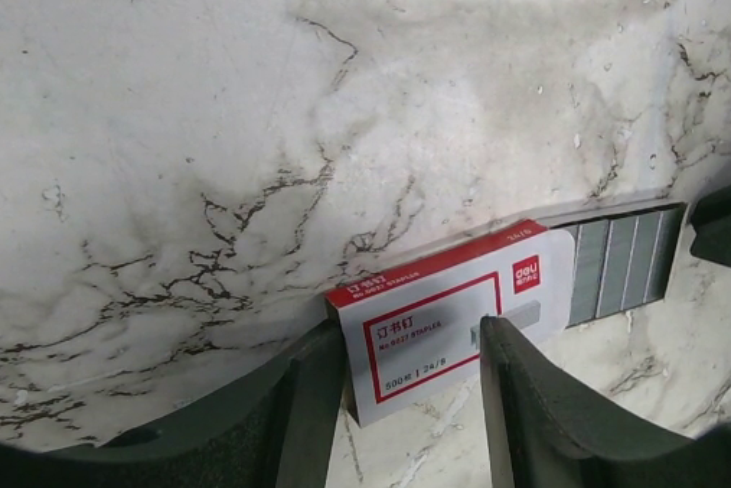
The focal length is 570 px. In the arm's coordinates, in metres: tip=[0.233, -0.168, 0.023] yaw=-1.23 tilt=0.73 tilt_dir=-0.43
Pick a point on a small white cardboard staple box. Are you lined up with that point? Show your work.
Small white cardboard staple box: at (408, 319)
Where the gripper would land, going straight down: (405, 325)
Error right in the image ≈ 0.001 m
Error up in the image ≈ 0.001 m
Image right, in the arm's axes = (cos(yaw), sin(yaw)) = (cos(-1.23), sin(-1.23)) = (0.334, -0.942)
Image up, in the arm's axes = (-sin(yaw), cos(yaw)) = (0.942, 0.334)
Move = error right × image right + error up × image up = 0.001 × (0.334, -0.942) + 0.001 × (0.942, 0.334) = (0.001, -0.001) m
Goal = tip + move = (0.233, -0.168) + (0.001, -0.001) = (0.234, -0.169) m
Distance to move = √(0.001² + (-0.001)²) = 0.001 m
Lined up (within 0.02 m)? 0.001 < 0.02, so yes
